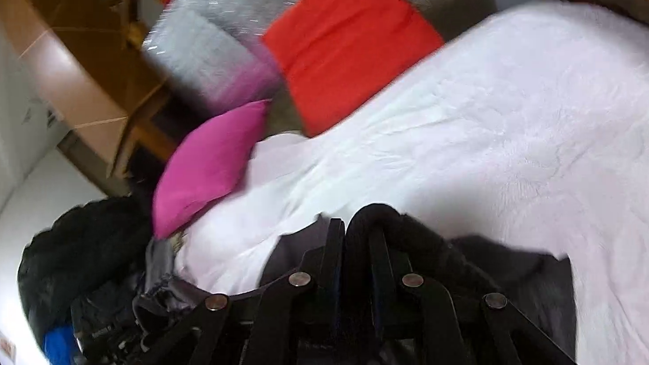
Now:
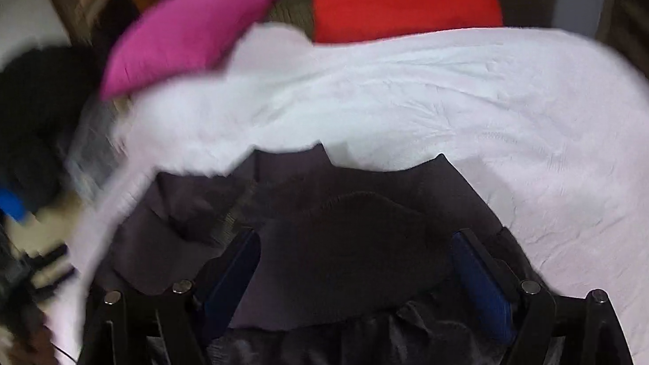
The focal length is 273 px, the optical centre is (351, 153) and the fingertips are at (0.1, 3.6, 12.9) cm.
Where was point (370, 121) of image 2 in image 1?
[357, 182]
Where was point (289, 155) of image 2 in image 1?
[303, 230]
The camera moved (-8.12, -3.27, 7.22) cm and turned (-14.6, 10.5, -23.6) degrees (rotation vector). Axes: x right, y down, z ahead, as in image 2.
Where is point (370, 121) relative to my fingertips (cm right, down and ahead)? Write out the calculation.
Same point in image 1: (357, 182)
Lens distortion: small
Corrected for the turn = (357, 182) rotated by (14.6, -10.5, 23.6) degrees = (310, 103)
Shift in x = 310 - 370 = -60 px
Pixels from centre = 310 - 351 = -41 px
Depth = (focal length · move right - pixels from centre · move ahead) / shift = (273 · (-8.12) - (-41) · 7.22) / (-60) = (-2216.76 - (-296.02)) / (-60) = -1920.74 / (-60) = 32.0 cm
Right of the camera = (x - centre x) · depth / focal length = (370 - 351) · 32.0 / 273 = 2.2 cm
Down from the camera = (y - centre y) · depth / focal length = (121 - 153) · 32.0 / 273 = -3.8 cm
Offset = (right, down, depth) - fingertips = (2.2, -3.8, 32.0) - (0.1, 3.6, 12.9) = (2.1, -7.4, 19.1) cm
Between the fingers? no
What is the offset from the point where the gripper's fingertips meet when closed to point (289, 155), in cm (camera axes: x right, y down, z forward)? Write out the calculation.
Same point in image 1: (303, 230)
Lens distortion: small
Corrected for the turn = (303, 230) rotated by (14.6, -10.5, 23.6) degrees = (239, 126)
Shift in x = 239 - 289 = -50 px
Pixels from centre = 239 - 351 = -112 px
Depth = (focal length · move right - pixels from centre · move ahead) / shift = (273 · (-8.12) - (-112) · 7.22) / (-50) = (-2216.76 - (-808.64)) / (-50) = -1408.12 / (-50) = 28.2 cm
Right of the camera ≈ -6.6 cm
Down from the camera ≈ 0.2 cm
Offset = (right, down, depth) - fingertips = (-6.6, 0.2, 28.2) - (0.1, 3.6, 12.9) = (-6.7, -3.4, 15.3) cm
Between the fingers? no
